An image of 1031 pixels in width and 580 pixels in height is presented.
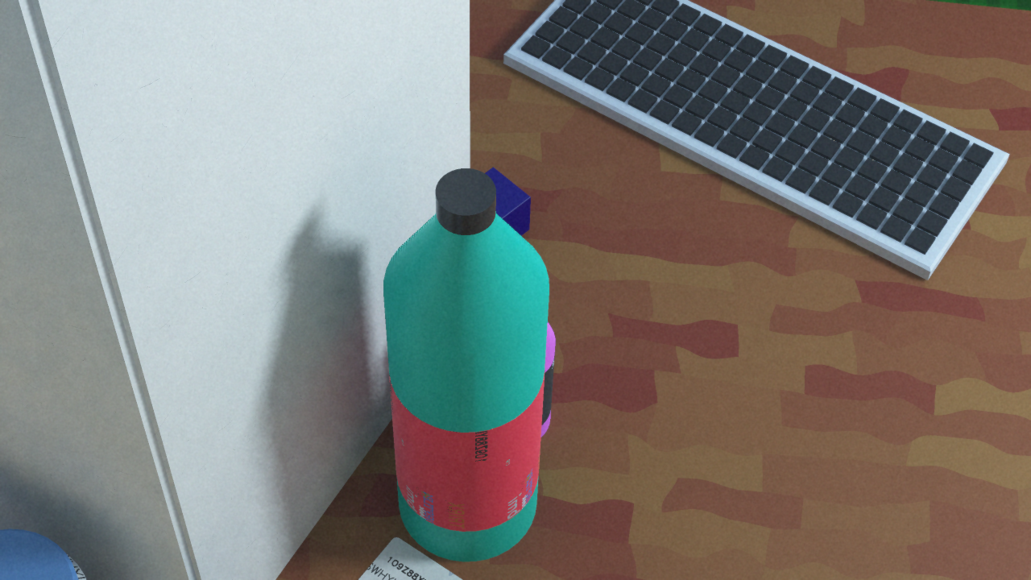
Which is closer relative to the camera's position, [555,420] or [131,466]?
[131,466]

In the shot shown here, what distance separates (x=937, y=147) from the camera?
127.5 centimetres

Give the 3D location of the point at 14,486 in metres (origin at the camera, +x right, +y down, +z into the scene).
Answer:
(-0.288, 0.113, 1.004)

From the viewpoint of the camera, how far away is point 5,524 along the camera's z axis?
1068 mm

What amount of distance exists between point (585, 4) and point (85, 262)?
0.69m

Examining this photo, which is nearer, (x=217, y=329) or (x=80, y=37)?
(x=80, y=37)

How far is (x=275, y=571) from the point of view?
107.1 centimetres

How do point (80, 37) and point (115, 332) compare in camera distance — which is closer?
point (80, 37)

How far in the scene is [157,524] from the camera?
924 mm

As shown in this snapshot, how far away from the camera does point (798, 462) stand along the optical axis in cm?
113.4

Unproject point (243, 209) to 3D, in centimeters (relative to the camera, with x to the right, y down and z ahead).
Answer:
(-12.7, -3.8, 82.0)

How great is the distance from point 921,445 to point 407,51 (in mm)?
456

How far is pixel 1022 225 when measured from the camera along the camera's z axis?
4.108 feet

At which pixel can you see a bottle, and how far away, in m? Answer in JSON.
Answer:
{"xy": [466, 374], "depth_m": 0.915}

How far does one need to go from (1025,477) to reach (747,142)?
31.5 cm

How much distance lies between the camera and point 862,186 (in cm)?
124.9

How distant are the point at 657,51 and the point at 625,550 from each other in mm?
415

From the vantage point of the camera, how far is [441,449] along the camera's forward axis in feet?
3.22
